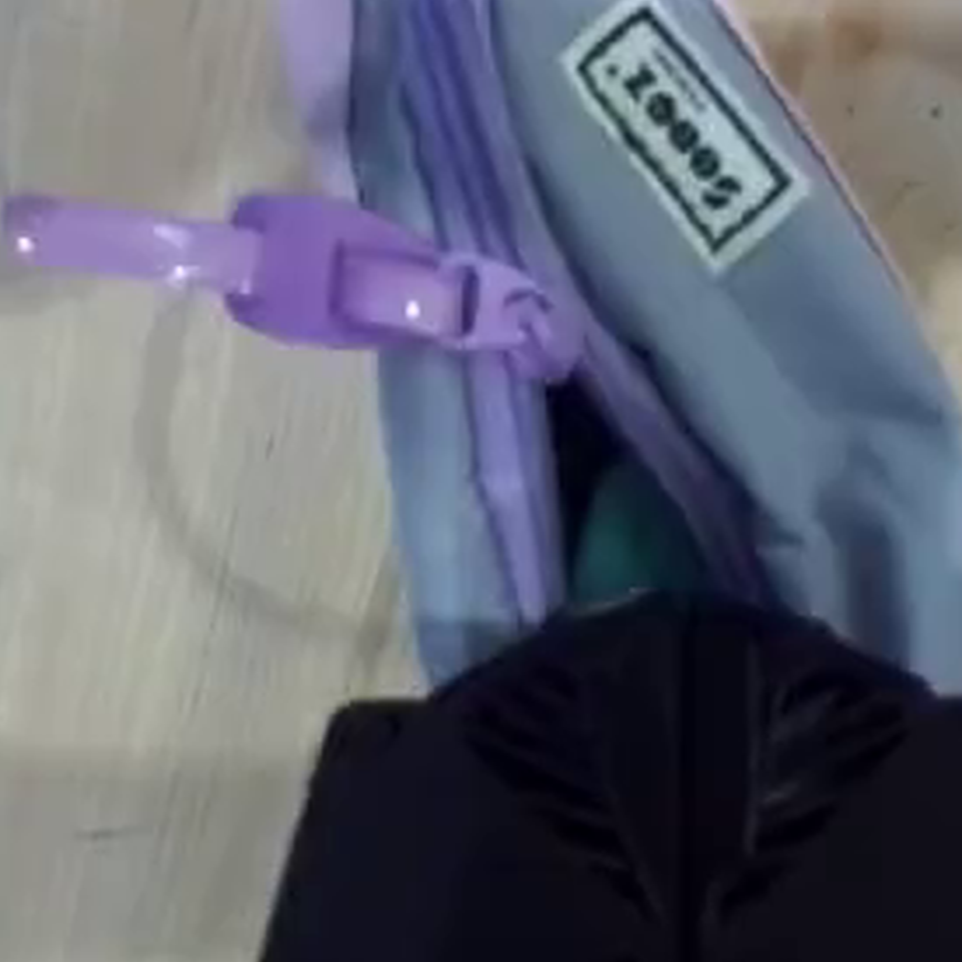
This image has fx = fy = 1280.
the small white sewn label physical width = 2 centimeters
spatial distance the bag at pixel [592, 250] to the small white sewn label at pixel [722, 180] = 2 centimeters
the bag distance from viewpoint = 20 centimeters
the small white sewn label major axis length = 4 centimeters
